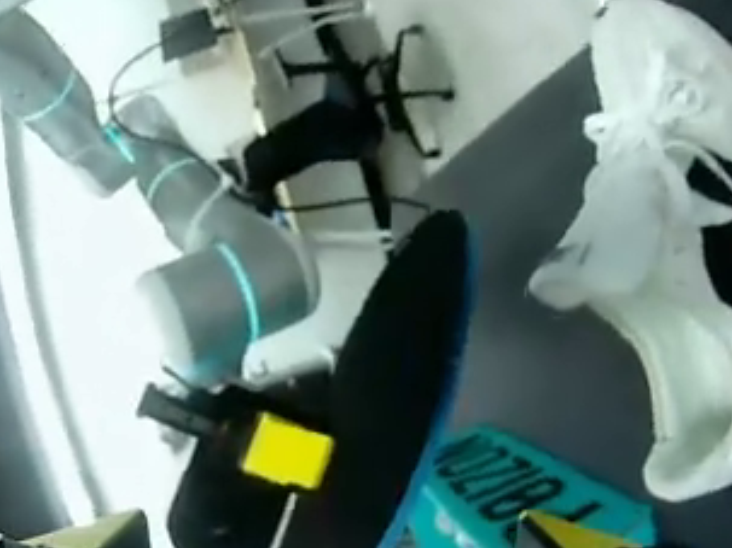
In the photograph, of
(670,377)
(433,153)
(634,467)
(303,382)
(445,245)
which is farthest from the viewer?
(303,382)

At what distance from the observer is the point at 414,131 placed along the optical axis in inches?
101.96

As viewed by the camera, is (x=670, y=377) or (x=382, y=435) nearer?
(x=382, y=435)

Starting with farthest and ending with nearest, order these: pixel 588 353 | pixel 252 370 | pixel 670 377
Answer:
1. pixel 252 370
2. pixel 588 353
3. pixel 670 377

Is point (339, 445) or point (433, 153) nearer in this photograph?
point (339, 445)

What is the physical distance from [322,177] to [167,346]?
304.5cm

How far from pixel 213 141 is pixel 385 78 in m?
1.39

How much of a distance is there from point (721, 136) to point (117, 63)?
12.416ft

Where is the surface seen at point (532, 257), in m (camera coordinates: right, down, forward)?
(0.179, -0.021, 0.530)

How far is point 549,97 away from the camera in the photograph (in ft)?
1.38

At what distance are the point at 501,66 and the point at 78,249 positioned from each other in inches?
108.81

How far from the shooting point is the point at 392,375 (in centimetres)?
17.6

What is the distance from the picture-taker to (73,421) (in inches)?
114.55

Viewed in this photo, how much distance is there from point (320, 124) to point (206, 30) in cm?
149.6

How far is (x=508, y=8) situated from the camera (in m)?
1.57

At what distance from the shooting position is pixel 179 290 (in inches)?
17.52

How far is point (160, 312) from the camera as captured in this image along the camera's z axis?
435 millimetres

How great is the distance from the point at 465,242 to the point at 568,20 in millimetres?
1488

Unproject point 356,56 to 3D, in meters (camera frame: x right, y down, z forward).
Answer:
(-0.049, -1.474, 3.236)

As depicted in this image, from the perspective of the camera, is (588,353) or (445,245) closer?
(445,245)

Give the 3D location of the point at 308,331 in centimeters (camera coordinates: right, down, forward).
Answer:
(-37.2, 37.1, 325.1)

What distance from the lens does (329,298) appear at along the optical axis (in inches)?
130.03

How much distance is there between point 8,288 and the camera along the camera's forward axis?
2469 mm
